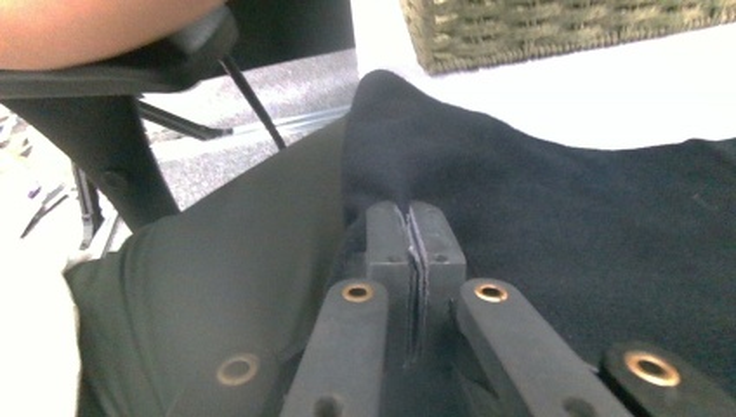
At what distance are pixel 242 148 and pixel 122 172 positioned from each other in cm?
105.7

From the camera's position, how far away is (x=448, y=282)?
0.256ft

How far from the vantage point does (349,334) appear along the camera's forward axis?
0.06 metres

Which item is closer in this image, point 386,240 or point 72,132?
point 386,240

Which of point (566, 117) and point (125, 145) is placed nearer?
point (566, 117)

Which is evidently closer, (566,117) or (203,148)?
(566,117)

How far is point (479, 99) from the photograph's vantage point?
0.21m

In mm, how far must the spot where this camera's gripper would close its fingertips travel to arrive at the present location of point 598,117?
145

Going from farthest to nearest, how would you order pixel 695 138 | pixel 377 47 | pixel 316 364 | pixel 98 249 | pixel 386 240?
pixel 98 249 > pixel 377 47 > pixel 695 138 > pixel 386 240 > pixel 316 364

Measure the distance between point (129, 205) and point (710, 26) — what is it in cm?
43.2

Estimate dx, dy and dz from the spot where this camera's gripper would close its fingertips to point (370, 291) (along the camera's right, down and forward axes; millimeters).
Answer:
(-8, 9, -41)

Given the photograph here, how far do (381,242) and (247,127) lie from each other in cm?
138.9

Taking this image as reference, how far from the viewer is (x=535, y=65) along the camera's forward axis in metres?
0.22

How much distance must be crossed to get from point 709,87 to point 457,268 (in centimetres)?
20.7

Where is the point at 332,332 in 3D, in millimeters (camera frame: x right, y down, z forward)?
(-6, 20, 61)

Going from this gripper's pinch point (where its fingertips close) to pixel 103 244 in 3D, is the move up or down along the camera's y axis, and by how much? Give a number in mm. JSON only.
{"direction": "down", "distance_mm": 102}

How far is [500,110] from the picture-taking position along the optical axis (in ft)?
0.68

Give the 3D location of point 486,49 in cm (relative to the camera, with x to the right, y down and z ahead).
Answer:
(6.9, -9.2, 21.9)

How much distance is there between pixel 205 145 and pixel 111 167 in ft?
3.76

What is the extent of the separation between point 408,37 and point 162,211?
0.880 feet

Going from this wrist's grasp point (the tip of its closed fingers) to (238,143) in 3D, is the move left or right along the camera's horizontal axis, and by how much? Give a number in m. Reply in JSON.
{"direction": "left", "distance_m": 0.463}

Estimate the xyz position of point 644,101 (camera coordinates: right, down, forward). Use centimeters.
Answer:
(14.3, -5.5, 19.3)

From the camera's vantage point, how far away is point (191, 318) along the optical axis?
0.25m

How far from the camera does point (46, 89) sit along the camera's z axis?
0.19 meters

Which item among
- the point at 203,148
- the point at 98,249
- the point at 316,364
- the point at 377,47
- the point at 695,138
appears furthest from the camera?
the point at 203,148

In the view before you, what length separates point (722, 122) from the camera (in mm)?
177

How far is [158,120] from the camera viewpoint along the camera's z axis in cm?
127.2
